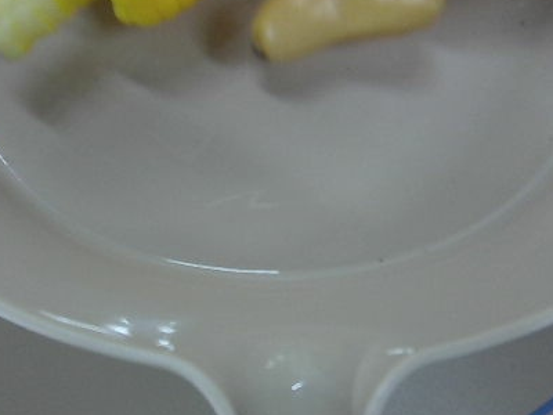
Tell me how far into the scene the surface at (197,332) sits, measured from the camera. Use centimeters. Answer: 13.6
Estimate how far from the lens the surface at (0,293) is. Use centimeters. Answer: 12.9
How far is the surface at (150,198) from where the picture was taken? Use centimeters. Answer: 18.0
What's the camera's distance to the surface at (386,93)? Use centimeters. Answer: 18.6
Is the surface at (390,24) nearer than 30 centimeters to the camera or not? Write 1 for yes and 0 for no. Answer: 1
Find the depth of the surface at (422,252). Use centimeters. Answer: 17.2
